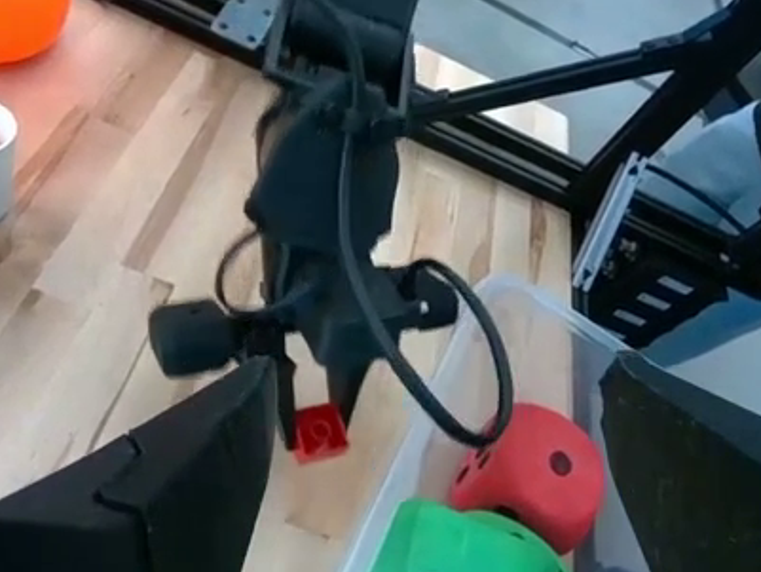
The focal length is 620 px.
the red two-stud block at [323, 443] grip opening - 0.031 m
depth at the red two-stud block at [323, 443] - 0.398 m
